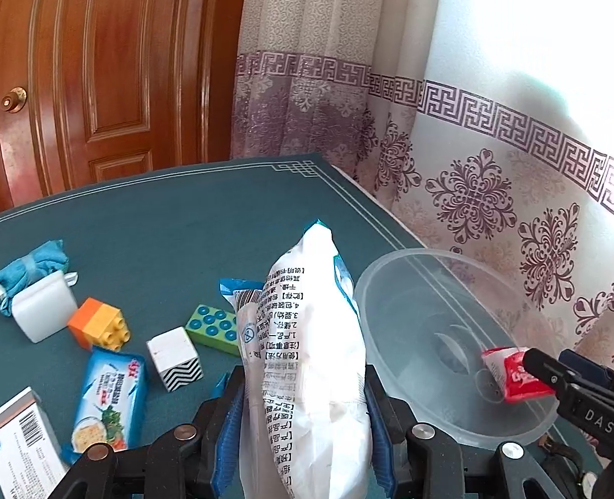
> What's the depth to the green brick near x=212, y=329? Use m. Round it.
0.22 m.
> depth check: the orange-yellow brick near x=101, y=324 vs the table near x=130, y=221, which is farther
The table.
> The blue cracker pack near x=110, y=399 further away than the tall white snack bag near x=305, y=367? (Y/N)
Y.
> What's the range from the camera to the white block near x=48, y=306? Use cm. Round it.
19 cm.
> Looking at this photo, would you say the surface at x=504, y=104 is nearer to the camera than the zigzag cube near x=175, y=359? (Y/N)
N.
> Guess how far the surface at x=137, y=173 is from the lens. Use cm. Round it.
78 cm.
